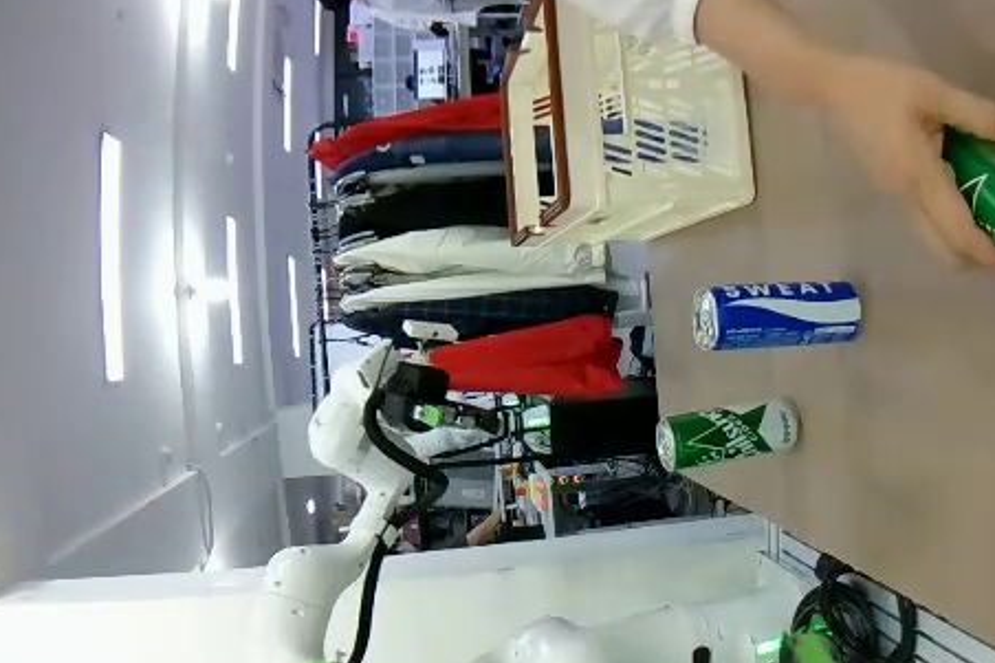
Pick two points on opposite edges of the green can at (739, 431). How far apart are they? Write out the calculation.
Physical size ≈ 14.0 cm
Edge pixels: (656, 445), (797, 422)
Apparent size = √((797 − 656)² + (445 − 422)²) = 143 px
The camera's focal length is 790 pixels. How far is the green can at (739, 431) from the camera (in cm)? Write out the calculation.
Depth = focal length × physical size / apparent size = 790 × 14.0 / 143 = 77.3 cm
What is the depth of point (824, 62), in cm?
43.3
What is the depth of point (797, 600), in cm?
103.4
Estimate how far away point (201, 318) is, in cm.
440.0
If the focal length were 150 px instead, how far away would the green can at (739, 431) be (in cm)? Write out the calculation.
Depth = focal length × physical size / apparent size = 150 × 14.0 / 143 = 14.7 cm
